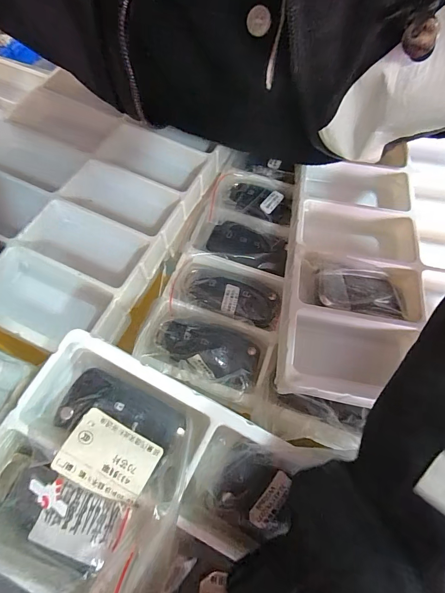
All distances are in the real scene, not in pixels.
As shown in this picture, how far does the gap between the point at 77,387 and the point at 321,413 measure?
141 millimetres

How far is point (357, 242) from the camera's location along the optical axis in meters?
0.274

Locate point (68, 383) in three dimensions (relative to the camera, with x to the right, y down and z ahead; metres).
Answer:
(-0.084, 0.048, 0.184)

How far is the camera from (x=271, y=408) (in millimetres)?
212

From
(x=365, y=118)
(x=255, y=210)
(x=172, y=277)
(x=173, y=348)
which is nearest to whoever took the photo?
(x=365, y=118)

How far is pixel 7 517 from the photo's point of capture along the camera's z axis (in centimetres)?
14.4

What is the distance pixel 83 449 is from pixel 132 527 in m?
0.039

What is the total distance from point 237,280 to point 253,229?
4.7cm

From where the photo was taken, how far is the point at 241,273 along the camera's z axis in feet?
0.863

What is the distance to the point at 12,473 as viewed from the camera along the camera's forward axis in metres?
0.157

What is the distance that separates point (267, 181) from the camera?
0.969 feet

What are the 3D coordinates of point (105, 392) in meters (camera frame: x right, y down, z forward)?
(-0.057, 0.047, 0.164)

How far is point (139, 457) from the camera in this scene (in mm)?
148

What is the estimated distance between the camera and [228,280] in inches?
10.07

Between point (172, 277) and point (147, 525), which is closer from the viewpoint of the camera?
point (147, 525)

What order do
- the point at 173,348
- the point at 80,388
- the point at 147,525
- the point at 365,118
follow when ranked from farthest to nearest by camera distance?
1. the point at 173,348
2. the point at 365,118
3. the point at 80,388
4. the point at 147,525

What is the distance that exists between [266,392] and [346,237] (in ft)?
0.479

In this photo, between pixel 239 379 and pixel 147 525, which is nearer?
pixel 147 525

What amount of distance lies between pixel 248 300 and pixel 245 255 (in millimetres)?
41

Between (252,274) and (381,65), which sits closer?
(381,65)

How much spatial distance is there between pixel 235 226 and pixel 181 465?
7.20 inches

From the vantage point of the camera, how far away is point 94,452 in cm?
14.6

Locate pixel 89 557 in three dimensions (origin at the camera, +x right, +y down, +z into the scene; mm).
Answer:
(-56, 110, 141)
